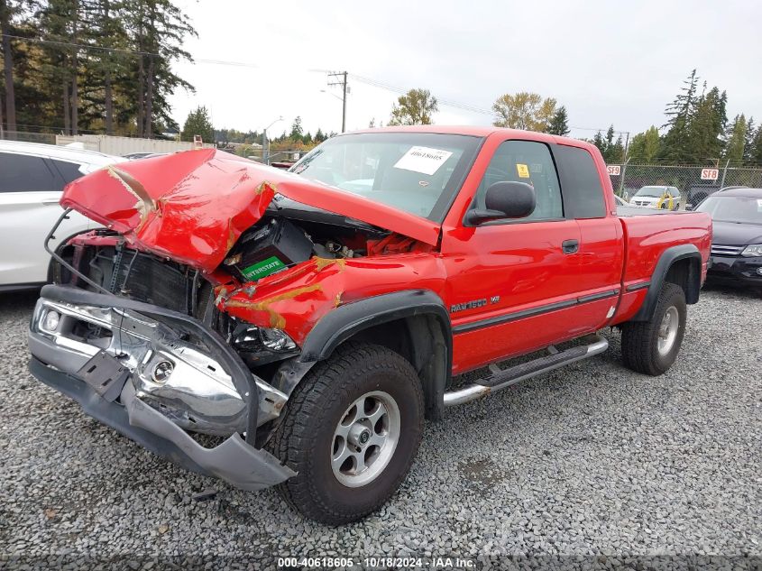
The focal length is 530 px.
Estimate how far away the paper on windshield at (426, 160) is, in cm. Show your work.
Opposite edges: (393, 166), (452, 152)
Physical span: about 36.0 cm
Span in the image = sqrt((452 - 393)^2 + (166 - 152)^2) = 61 px
Depth = focal length * physical span / span in the image = 530 * 36.0 / 61 = 312.8 cm
